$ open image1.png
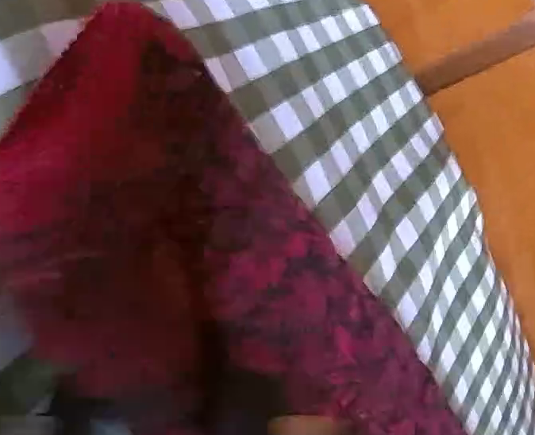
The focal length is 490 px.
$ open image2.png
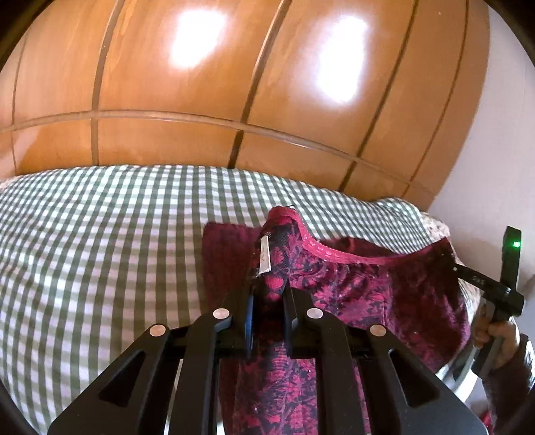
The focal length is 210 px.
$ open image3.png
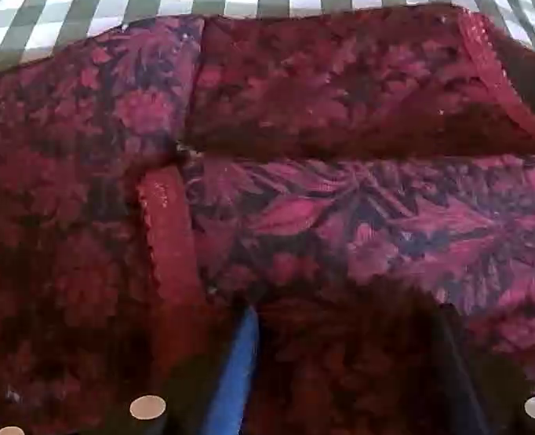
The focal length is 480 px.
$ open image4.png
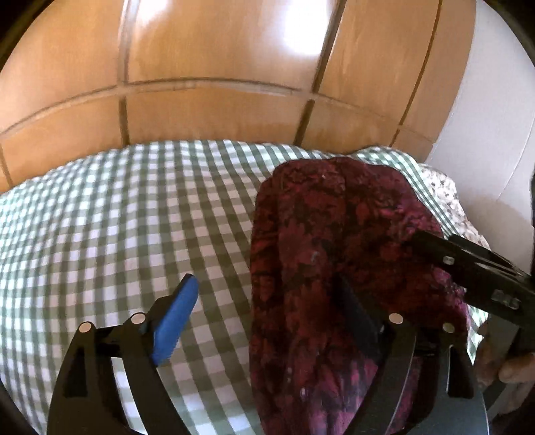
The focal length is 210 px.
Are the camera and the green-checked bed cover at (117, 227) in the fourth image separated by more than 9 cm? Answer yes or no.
yes
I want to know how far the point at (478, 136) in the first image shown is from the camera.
32.9 cm
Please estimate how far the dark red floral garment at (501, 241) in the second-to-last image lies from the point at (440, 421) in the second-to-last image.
5.2 cm
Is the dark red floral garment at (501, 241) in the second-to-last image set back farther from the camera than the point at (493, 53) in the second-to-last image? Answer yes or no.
no
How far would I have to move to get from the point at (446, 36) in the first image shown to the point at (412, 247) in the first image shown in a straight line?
18.3 cm
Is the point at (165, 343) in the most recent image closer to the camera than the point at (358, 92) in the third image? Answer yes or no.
yes
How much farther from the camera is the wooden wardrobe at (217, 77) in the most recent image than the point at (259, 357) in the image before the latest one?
20.0 cm
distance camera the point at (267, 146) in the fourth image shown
40.0 cm
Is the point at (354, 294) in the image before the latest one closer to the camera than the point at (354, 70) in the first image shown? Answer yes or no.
yes
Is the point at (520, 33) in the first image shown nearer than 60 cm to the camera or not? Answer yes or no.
yes
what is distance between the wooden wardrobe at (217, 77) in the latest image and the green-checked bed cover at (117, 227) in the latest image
30.7 cm
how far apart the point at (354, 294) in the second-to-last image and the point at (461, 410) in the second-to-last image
4.1 cm
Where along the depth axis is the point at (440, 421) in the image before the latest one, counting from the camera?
9.6 cm
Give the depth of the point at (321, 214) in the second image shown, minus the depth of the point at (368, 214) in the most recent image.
37.1 cm
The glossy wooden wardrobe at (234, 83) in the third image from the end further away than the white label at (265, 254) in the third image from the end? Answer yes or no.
yes
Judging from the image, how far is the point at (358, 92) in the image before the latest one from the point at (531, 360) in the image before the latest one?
10.0 cm
